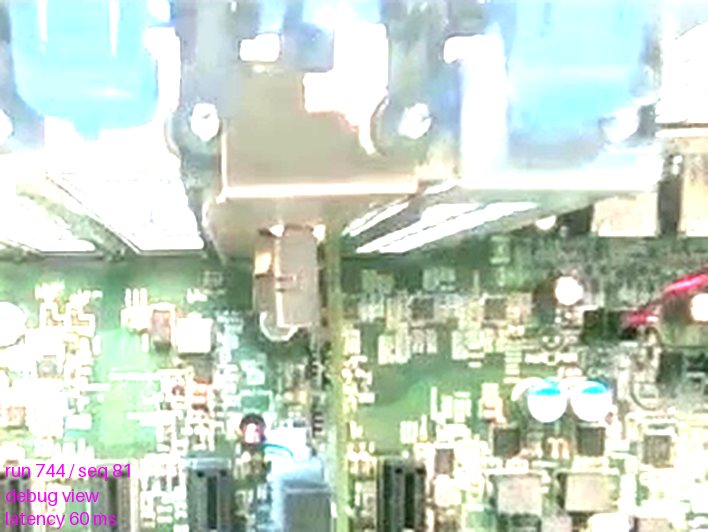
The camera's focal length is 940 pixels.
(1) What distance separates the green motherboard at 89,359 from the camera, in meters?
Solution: 0.196 meters
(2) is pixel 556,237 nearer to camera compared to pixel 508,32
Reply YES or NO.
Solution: NO
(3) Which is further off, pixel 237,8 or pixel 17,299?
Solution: pixel 17,299
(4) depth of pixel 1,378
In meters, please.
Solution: 0.193 meters
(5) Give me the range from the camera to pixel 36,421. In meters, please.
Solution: 0.194 meters
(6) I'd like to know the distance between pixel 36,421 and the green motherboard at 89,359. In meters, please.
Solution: 0.018 meters
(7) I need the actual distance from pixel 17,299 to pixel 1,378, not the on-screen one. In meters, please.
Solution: 0.017 meters
